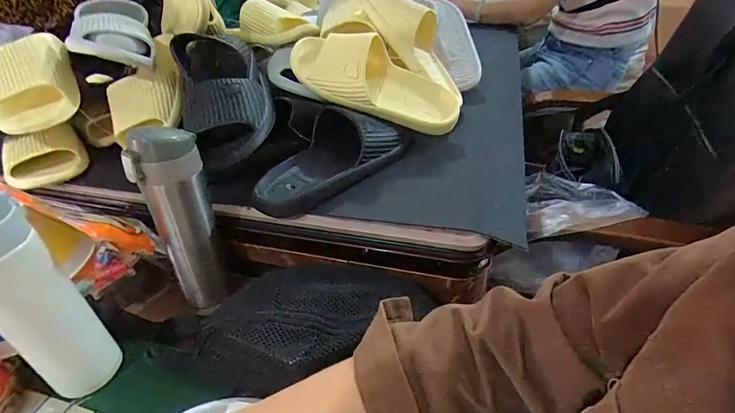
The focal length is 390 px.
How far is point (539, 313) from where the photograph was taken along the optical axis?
26.0 centimetres

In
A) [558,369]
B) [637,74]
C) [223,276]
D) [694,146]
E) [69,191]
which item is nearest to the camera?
[558,369]

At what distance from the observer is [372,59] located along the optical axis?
1.861ft

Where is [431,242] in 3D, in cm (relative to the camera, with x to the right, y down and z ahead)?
(6.9, 3.9, 41.8)

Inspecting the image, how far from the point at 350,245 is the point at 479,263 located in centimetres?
14.4

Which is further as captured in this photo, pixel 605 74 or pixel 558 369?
pixel 605 74

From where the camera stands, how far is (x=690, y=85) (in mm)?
718

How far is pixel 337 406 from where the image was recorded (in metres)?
0.265

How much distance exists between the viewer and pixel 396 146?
1.745 ft

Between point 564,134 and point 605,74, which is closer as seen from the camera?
point 564,134

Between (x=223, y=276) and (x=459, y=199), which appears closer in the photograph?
(x=223, y=276)

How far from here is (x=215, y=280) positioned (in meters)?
0.481

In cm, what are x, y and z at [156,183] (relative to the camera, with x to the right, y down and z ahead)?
(-21.7, -2.4, 39.8)

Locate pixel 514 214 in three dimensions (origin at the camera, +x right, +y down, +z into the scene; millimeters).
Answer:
(249, 14, 655)

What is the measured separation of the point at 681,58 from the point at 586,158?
0.254 m

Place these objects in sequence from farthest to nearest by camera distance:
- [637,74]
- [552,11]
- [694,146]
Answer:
[637,74] → [552,11] → [694,146]

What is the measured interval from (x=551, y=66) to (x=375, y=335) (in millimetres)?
1173

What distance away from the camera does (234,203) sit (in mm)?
493

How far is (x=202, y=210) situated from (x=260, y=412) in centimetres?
26.0

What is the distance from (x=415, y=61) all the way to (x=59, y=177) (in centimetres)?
56.5

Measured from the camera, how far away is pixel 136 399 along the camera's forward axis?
0.393 metres

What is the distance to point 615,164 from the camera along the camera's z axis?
2.829 ft

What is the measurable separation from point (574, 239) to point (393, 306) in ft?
1.342
